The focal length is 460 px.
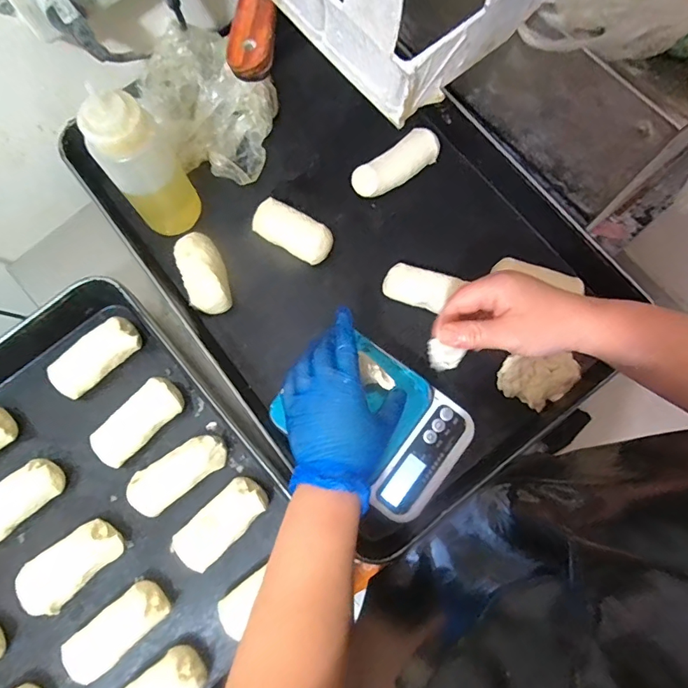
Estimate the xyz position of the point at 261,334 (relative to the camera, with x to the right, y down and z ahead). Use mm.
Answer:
(-94, -10, 529)

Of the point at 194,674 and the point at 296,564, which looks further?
the point at 194,674

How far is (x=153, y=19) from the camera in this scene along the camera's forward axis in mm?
529

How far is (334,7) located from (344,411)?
282 mm

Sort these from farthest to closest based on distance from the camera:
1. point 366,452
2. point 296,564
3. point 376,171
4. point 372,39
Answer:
point 376,171 > point 366,452 > point 296,564 > point 372,39

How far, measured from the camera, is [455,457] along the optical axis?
470 mm

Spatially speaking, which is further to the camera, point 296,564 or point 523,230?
point 523,230

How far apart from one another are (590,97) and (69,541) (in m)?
0.62

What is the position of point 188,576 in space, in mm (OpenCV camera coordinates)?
(-151, 227, 440)

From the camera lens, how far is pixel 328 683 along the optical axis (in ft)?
0.89

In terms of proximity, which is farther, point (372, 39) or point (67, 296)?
point (67, 296)

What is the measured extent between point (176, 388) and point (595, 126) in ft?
1.55

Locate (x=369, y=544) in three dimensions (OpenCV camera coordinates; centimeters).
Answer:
(2.6, 20.3, 45.7)

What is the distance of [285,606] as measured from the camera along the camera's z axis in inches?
12.07

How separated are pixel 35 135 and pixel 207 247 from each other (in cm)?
23.8

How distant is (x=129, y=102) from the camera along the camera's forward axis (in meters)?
0.42

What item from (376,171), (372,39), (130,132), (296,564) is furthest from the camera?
(376,171)

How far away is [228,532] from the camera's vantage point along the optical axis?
1.388 feet

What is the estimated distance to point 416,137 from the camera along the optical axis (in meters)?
0.55

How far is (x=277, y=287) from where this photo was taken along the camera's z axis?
543 mm

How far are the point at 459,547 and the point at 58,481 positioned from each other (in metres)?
0.39

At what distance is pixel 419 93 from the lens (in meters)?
0.32

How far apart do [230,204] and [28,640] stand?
1.624 ft
